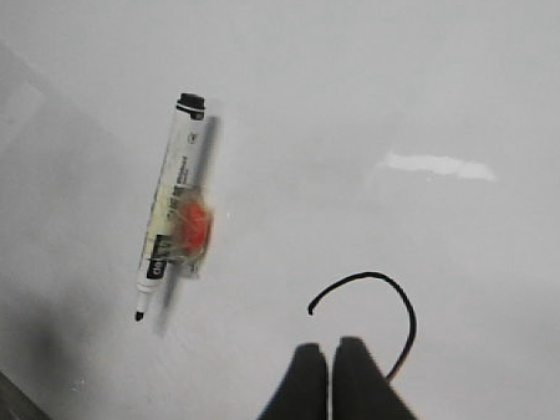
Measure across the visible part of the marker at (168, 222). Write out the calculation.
Real span ≈ 12.0 cm
Endpoints: (154, 293), (195, 96)
Apparent span = √((195 - 154)² + (293 - 96)²) = 201 px
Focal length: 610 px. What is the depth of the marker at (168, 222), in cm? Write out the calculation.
Distance = focal length · real span / apparent span = 610 · 12.0 / 201 = 36.4 cm
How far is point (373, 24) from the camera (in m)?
0.273
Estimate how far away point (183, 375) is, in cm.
37.2
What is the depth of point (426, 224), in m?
0.254
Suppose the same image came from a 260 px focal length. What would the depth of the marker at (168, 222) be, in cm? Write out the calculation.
Distance = focal length · real span / apparent span = 260 · 12.0 / 201 = 15.5 cm
